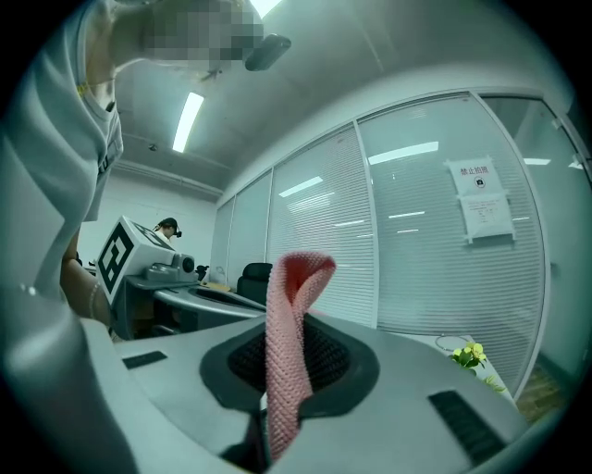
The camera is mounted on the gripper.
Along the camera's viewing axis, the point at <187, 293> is 0.1 m out.
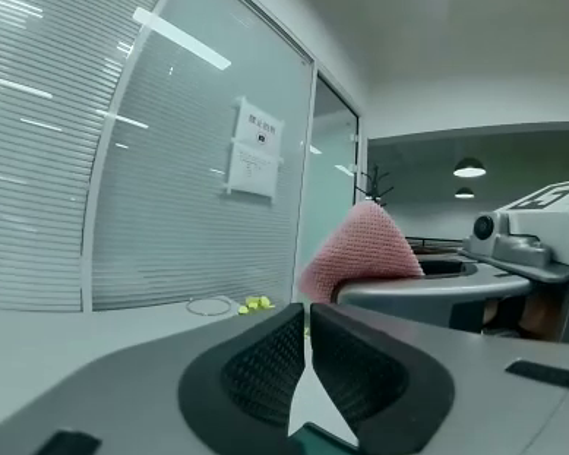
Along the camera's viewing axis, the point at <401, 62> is 1.9 m out.
